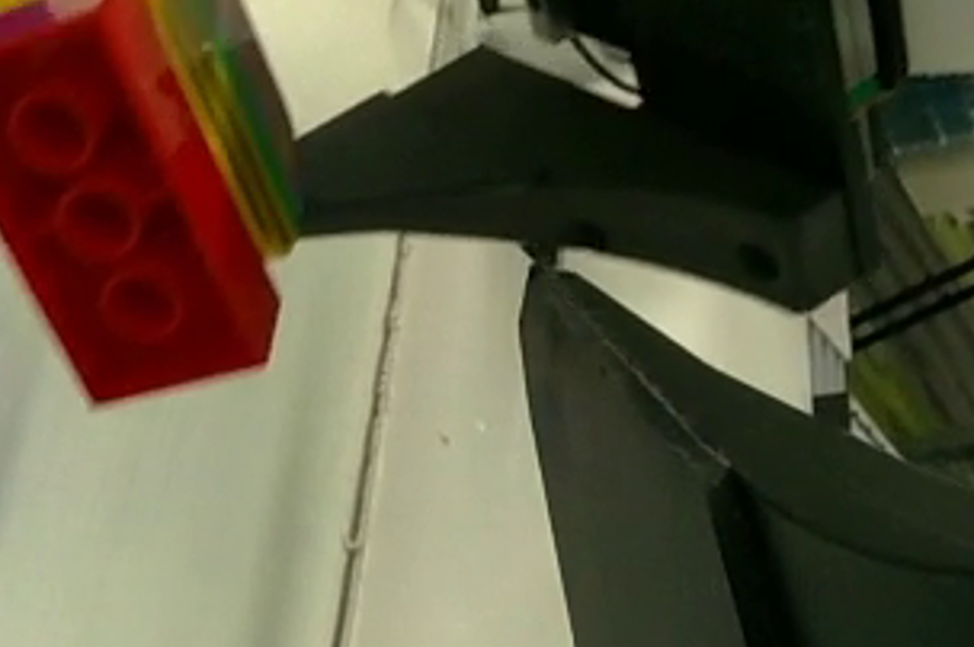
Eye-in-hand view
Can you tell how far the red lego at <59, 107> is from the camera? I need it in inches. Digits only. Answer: 7.2
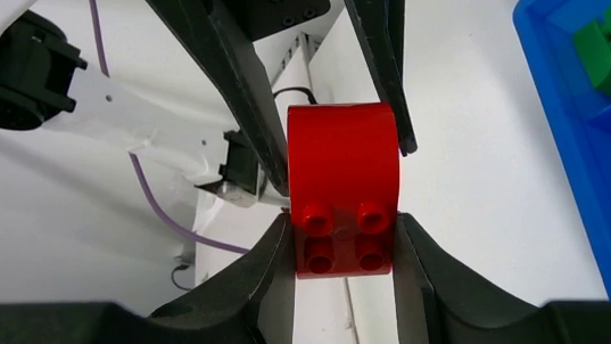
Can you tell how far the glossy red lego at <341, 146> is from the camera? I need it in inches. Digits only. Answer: 5.0
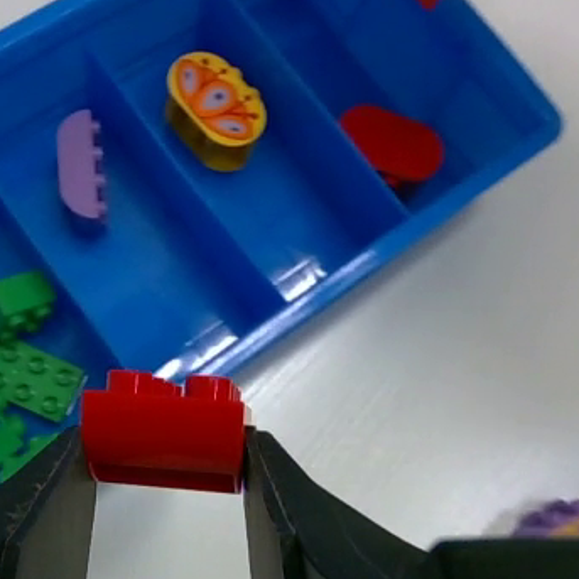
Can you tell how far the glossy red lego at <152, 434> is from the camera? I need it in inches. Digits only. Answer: 5.2
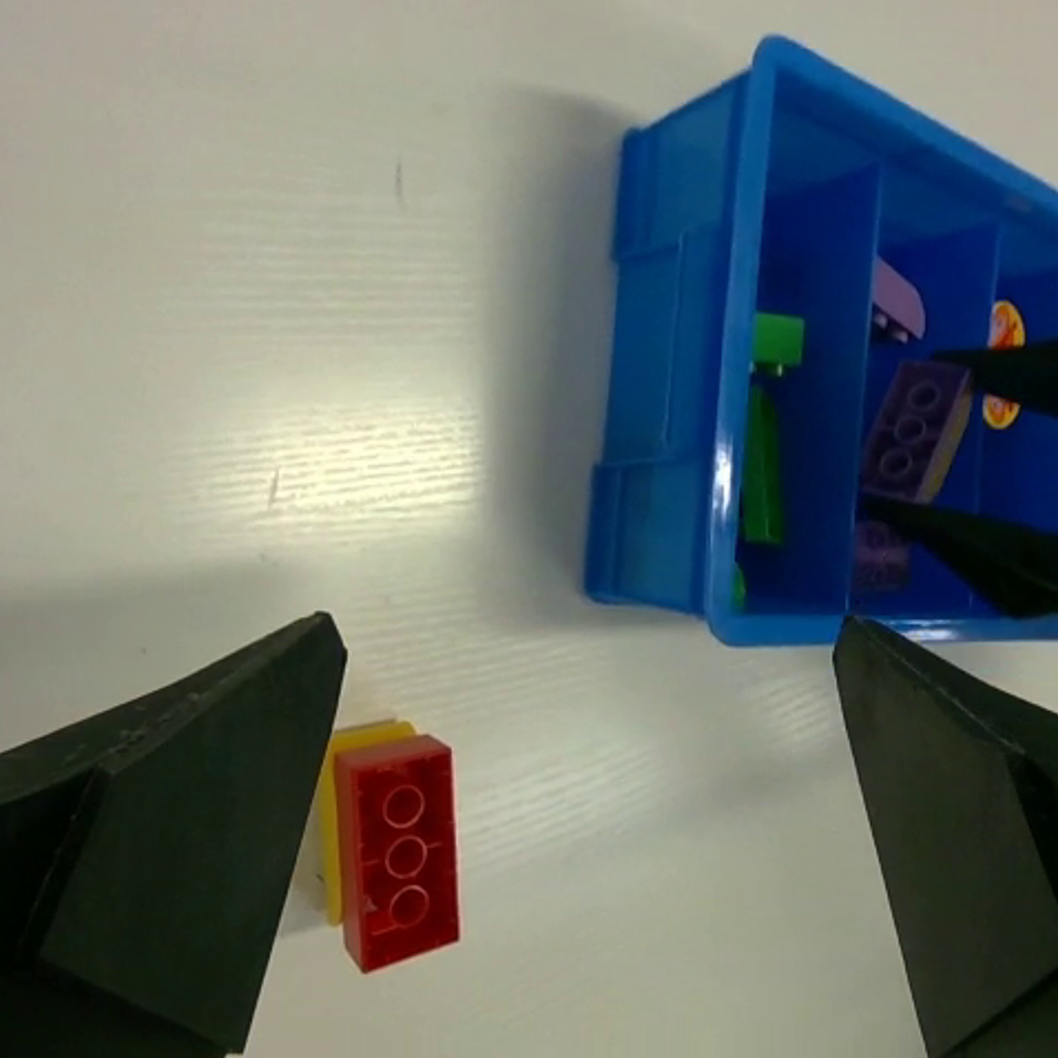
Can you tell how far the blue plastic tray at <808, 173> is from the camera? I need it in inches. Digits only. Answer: 13.8
